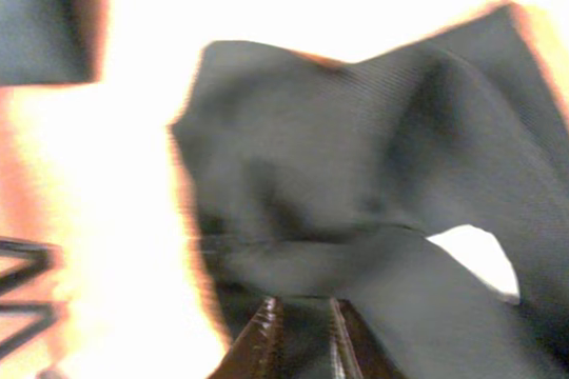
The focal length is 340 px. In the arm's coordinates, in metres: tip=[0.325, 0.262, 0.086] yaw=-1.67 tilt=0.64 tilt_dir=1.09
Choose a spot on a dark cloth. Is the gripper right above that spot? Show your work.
Dark cloth: at (33, 53)
Spot straight below the gripper: (425, 225)
Gap right in the image ≈ -0.351 m
Gap up in the image ≈ 0.113 m
Image right, in the arm's axes = (cos(yaw), sin(yaw)) = (cos(-1.67), sin(-1.67)) = (-0.099, -0.995)
Image up, in the arm's axes = (-sin(yaw), cos(yaw)) = (0.995, -0.099)
Move = gap right × image right + gap up × image up = -0.351 × (-0.099, -0.995) + 0.113 × (0.995, -0.099) = (0.147, 0.338) m
Goal = tip + move = (0.325, 0.262) + (0.147, 0.338) = (0.472, 0.600) m
Distance to move = √(0.147² + 0.338²) = 0.369 m
Lined up (within 0.02 m)? 0.369 ≥ 0.02, so no
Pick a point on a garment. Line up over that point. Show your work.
Garment: at (372, 153)
Spot straight below the gripper: (425, 225)
Gap right in the image ≈ -0.029 m
Gap up in the image ≈ 0.035 m
Image right, in the arm's axes = (cos(yaw), sin(yaw)) = (cos(-1.67), sin(-1.67)) = (-0.099, -0.995)
Image up, in the arm's axes = (-sin(yaw), cos(yaw)) = (0.995, -0.099)
Move = gap right × image right + gap up × image up = -0.029 × (-0.099, -0.995) + 0.035 × (0.995, -0.099) = (0.038, 0.025) m
Goal = tip + move = (0.325, 0.262) + (0.038, 0.025) = (0.363, 0.287) m
Distance to move = √(0.038² + 0.025²) = 0.045 m
Lined up before moving (within 0.02 m)? 0.045 ≥ 0.02, so no
